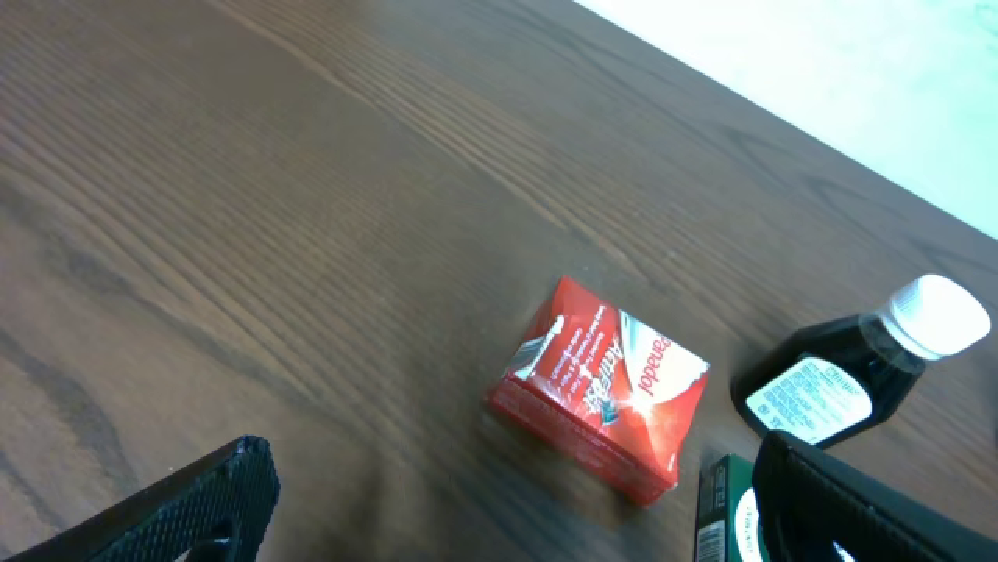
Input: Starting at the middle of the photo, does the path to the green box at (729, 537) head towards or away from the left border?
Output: away from
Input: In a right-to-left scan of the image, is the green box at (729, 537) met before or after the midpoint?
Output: before
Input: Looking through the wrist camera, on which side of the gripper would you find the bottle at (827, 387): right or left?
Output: right
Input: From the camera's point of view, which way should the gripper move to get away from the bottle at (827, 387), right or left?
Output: left
